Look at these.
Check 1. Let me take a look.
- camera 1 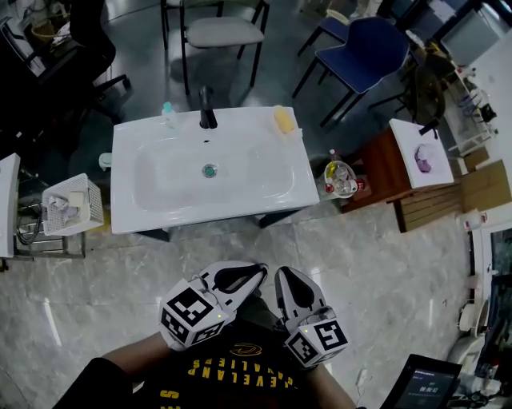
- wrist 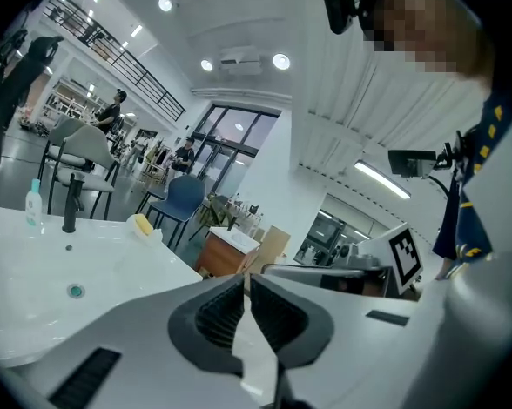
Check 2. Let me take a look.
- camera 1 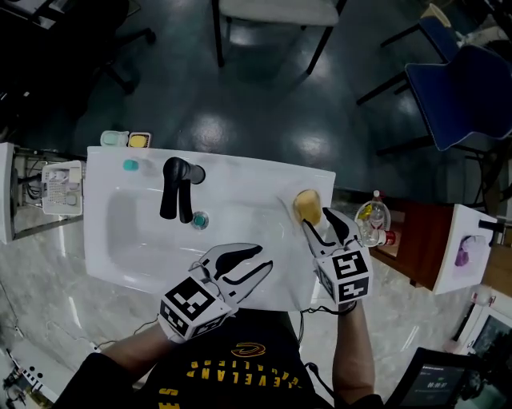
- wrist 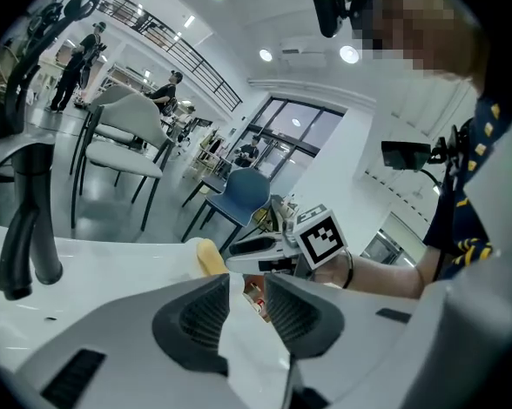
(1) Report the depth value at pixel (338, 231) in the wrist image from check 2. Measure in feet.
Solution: 0.5 feet.
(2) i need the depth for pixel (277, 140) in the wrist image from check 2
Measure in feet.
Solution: 14.5 feet.
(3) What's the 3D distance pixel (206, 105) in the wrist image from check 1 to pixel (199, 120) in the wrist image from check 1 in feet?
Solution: 2.6 feet.
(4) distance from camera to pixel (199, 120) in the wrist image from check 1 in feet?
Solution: 16.1 feet.
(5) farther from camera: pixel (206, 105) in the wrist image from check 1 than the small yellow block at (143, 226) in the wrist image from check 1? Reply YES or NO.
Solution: YES.
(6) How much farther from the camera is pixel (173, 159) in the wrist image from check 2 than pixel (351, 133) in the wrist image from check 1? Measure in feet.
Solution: 4.2 feet.
